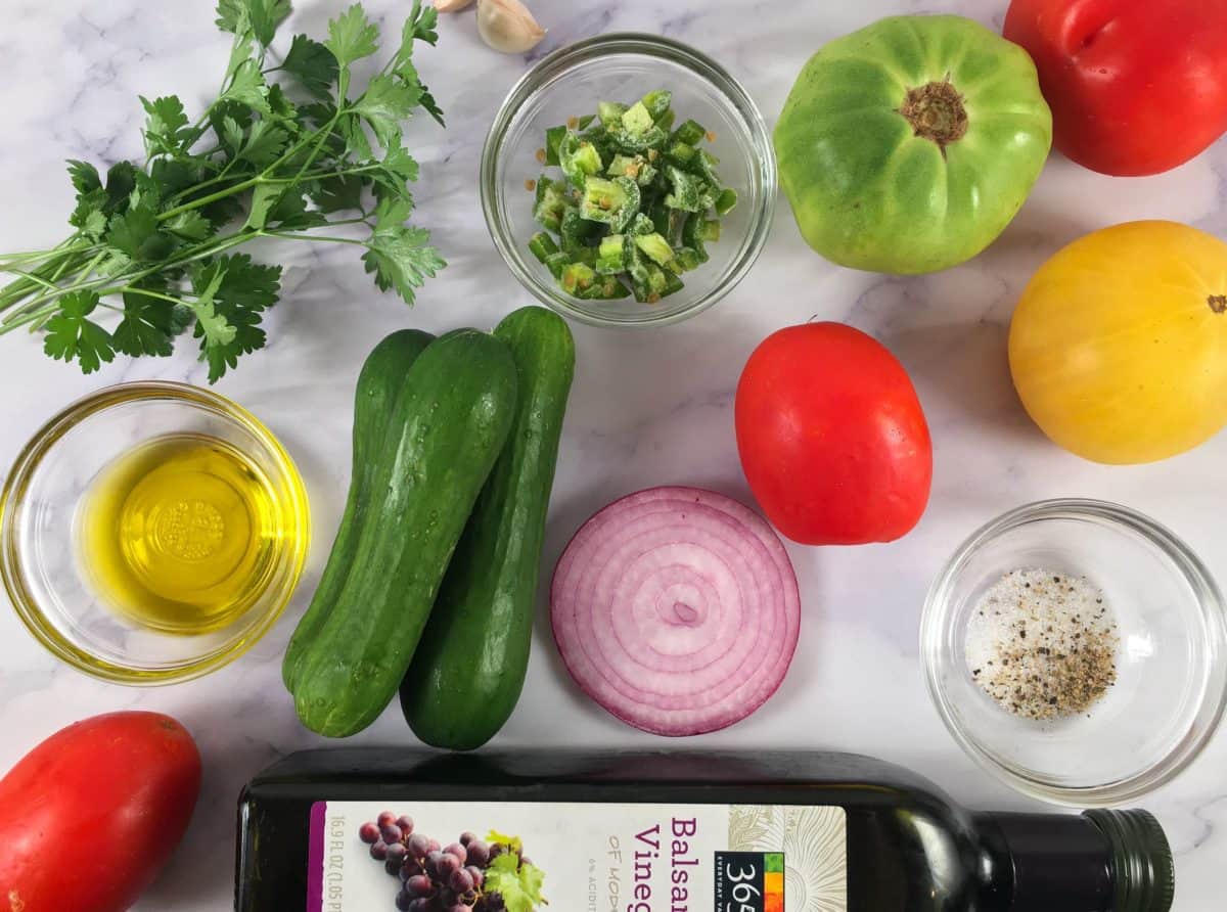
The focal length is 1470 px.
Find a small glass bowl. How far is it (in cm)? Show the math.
Location: (628, 83)
Edge pixels: (491, 129), (773, 200)
Apparent size = √((773 − 491)² + (200 − 129)²) = 291 px
True size ≈ 9.0 cm
Depth = focal length × true size / apparent size = 1470 × 9.0 / 291 = 45.5 cm
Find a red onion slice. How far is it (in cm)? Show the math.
Location: (675, 610)
Edge pixels: (577, 534), (778, 686)
Apparent size = √((778 − 577)² + (686 − 534)²) = 252 px
True size ≈ 7.8 cm
Depth = focal length × true size / apparent size = 1470 × 7.8 / 252 = 45.5 cm
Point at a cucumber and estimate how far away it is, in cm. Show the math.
Location: (496, 557)
Edge pixels: (452, 748), (554, 314)
Apparent size = √((554 − 452)² + (748 − 314)²) = 446 px
True size ≈ 13.2 cm
Depth = focal length × true size / apparent size = 1470 × 13.2 / 446 = 43.5 cm
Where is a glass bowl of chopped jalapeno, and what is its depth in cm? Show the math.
Location: (628, 182)
Edge pixels: (496, 118), (761, 245)
Apparent size = √((761 − 496)² + (245 − 118)²) = 294 px
True size ≈ 9.0 cm
Depth = focal length × true size / apparent size = 1470 × 9.0 / 294 = 45.0 cm
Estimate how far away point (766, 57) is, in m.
0.468
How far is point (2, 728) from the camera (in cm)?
46.7
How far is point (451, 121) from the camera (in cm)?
46.8
